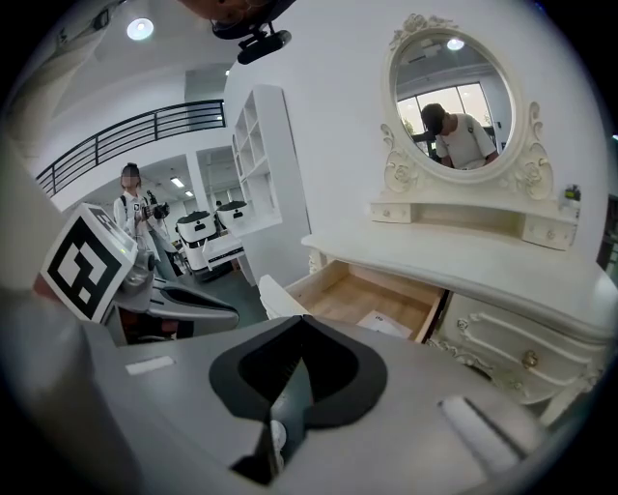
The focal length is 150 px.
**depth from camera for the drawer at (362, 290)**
About 41.1 centimetres.

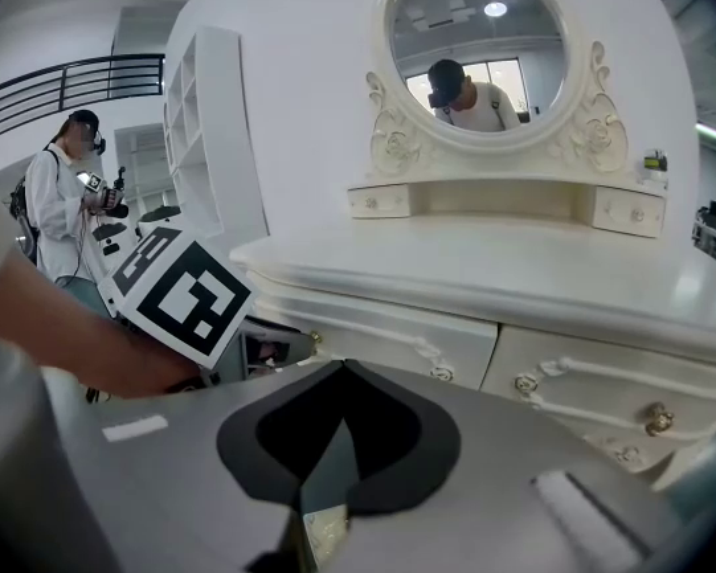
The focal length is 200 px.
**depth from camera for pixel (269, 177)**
About 82.5 centimetres.

